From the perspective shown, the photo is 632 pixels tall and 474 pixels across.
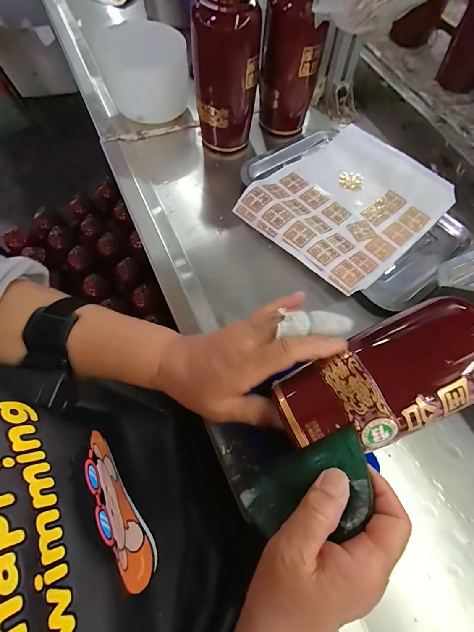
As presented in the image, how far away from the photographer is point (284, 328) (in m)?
0.239

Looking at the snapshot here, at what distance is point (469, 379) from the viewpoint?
20.5cm

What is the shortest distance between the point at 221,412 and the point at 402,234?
36.0 centimetres

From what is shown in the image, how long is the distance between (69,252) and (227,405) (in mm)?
882

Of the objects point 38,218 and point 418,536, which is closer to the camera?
point 418,536

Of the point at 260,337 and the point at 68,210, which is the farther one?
the point at 68,210

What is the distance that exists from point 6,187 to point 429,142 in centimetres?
137.7

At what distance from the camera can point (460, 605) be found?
0.820ft

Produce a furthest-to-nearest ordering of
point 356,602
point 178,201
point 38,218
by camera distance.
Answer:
1. point 38,218
2. point 178,201
3. point 356,602

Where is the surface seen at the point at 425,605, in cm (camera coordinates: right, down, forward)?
(15.9, 24.5, 25.0)

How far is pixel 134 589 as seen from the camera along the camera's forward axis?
0.218 meters

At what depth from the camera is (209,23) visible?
0.373 metres

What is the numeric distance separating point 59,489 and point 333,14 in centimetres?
54.2

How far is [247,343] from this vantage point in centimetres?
24.3

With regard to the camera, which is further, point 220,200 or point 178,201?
point 178,201

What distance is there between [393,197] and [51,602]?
0.543 m

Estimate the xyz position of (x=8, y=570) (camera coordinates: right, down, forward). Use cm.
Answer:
(-10.4, 11.7, 14.3)

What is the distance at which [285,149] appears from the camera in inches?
19.30

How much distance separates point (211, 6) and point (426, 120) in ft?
1.159

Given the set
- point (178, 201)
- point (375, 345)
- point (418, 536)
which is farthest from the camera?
point (178, 201)

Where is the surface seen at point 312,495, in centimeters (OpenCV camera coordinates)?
(4.7, 11.2, 18.8)

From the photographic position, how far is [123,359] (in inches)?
10.88

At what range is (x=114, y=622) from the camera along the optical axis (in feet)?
0.586
